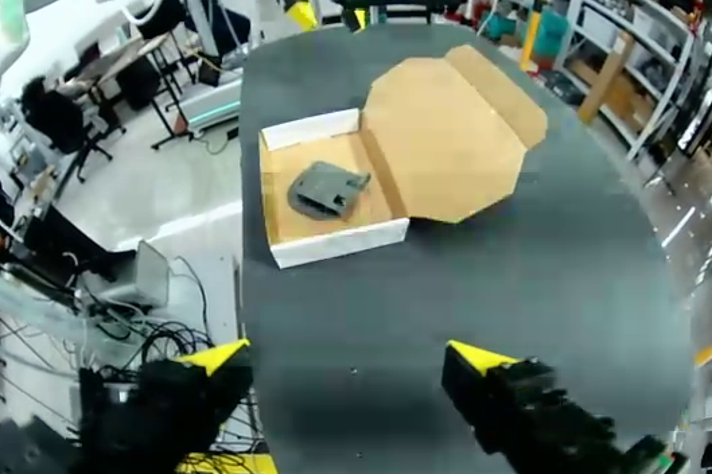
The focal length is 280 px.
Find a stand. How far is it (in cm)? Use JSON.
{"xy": [326, 185], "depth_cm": 33.5}
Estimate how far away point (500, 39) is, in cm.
190.8
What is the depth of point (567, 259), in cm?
28.4
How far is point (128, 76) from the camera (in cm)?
175.6
